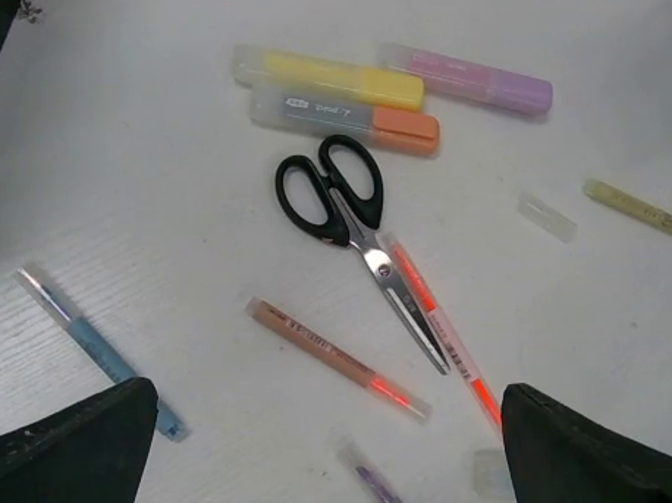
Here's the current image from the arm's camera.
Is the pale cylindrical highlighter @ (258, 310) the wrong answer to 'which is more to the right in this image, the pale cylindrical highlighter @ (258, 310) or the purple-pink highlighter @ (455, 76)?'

yes

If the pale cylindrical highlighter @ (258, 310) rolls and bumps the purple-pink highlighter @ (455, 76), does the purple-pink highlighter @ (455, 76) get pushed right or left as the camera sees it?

right

